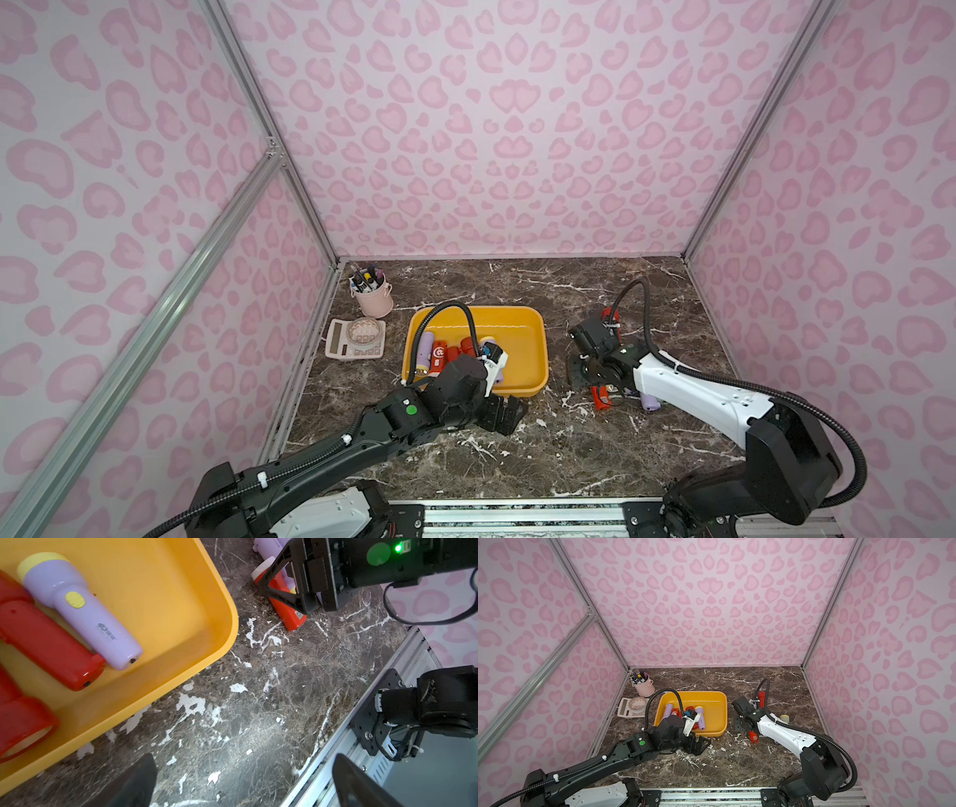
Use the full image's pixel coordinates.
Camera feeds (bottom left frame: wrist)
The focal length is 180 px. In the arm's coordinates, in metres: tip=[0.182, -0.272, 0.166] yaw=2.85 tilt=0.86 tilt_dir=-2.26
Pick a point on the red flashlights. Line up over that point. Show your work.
Red flashlights: pixel (43, 637)
Spot straight below the gripper: (194, 738)
Offset right in the picture ≈ -0.148 m
Offset up in the picture ≈ 0.088 m
Picture right, in the arm's axes = (cos(yaw), sin(yaw)) = (cos(2.85), sin(2.85)) = (-0.958, 0.287)
Picture up, in the arm's axes = (-sin(yaw), cos(yaw)) = (-0.287, -0.958)
Move = offset right × picture right + offset up × picture up = -0.148 × (-0.958, 0.287) + 0.088 × (-0.287, -0.958) = (0.117, -0.127) m
New position = tip + move = (0.182, -0.272) + (0.117, -0.127) = (0.299, -0.399) m
Length of the move = √(0.117² + (-0.127)²) = 0.173 m
Lined up before moving (within 0.02 m)? 0.173 ≥ 0.02, so no
